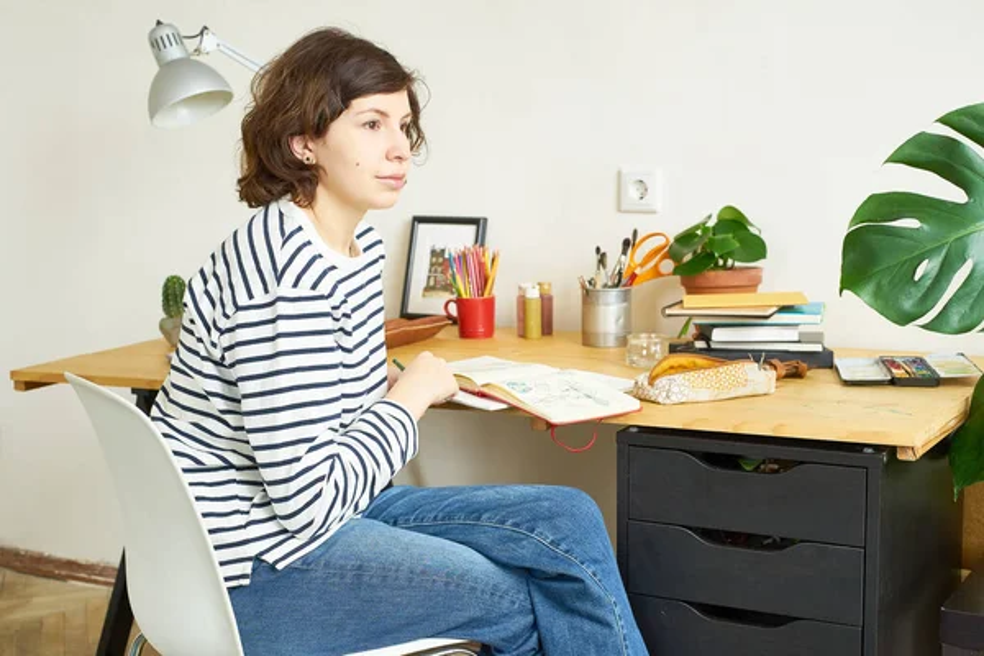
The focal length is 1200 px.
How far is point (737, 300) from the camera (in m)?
1.803
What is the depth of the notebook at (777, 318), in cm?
180.2
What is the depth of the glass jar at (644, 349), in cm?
186.1
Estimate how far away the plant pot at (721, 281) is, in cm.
192.9
